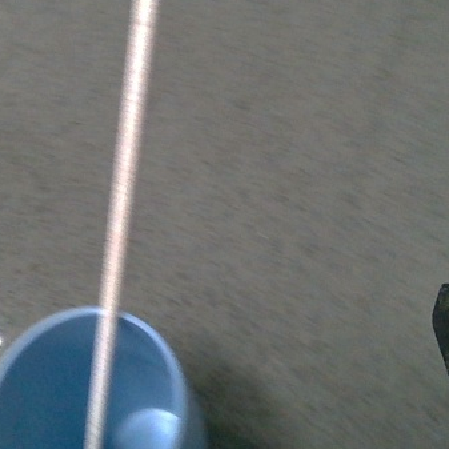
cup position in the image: (43, 412)
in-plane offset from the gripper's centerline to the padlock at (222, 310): Can't see any padlock.
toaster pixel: Not found.
